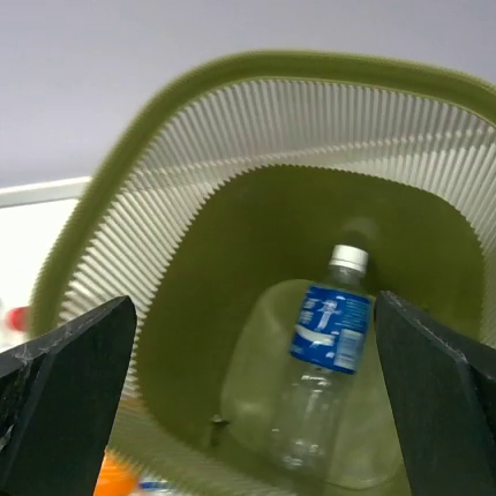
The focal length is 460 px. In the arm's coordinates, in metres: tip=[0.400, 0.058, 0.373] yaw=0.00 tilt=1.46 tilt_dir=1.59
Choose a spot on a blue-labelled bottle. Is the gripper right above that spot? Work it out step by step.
Blue-labelled bottle: at (330, 330)
Where the gripper would land: (320, 456)
Gap right in the image ~ 0.019 m
Gap up in the image ~ 0.093 m
Image right, in the arm's axes = (cos(yaw), sin(yaw)) = (cos(0.00), sin(0.00)) = (1.000, 0.000)
Image up, in the arm's axes = (-sin(yaw), cos(yaw)) = (0.000, 1.000)
Move = gap right * image right + gap up * image up = 0.019 * (1.000, 0.000) + 0.093 * (0.000, 1.000) = (0.019, 0.093) m
Goal = tip + move = (0.400, 0.058) + (0.019, 0.093) = (0.419, 0.151) m
Length of the move = sqrt(0.019**2 + 0.093**2) = 0.095 m
Lined up (within 0.02 m)? 0.095 >= 0.02, so no
